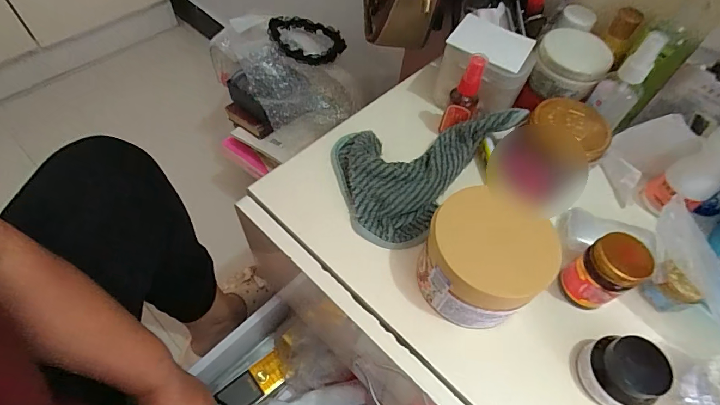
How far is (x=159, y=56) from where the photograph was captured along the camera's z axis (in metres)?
1.059

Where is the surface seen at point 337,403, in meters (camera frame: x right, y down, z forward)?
(-0.030, 0.266, 0.529)

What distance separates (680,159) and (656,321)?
156 mm

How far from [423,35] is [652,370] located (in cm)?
40.5

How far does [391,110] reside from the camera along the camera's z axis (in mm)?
468

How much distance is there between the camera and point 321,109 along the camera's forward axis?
637mm

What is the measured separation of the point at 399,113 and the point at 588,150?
0.200m

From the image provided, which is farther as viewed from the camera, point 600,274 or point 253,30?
point 253,30

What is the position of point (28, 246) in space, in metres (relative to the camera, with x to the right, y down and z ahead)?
(-0.272, 0.036, 0.327)

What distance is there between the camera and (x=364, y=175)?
383 millimetres

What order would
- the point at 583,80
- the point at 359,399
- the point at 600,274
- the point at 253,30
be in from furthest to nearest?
the point at 253,30, the point at 359,399, the point at 583,80, the point at 600,274

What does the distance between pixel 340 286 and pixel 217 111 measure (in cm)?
76.9

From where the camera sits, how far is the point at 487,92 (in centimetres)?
42.0

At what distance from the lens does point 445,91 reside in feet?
1.513

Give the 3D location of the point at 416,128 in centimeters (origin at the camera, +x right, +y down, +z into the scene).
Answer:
(6.4, -8.3, 44.8)

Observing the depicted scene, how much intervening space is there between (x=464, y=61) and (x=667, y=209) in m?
0.226

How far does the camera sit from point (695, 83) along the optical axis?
1.239 feet

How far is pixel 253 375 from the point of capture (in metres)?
0.561

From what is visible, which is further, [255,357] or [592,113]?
[255,357]

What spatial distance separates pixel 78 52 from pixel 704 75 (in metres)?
1.282

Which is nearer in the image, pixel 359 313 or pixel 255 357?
pixel 359 313

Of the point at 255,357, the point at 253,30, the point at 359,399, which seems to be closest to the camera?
the point at 359,399

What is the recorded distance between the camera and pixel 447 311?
324 millimetres
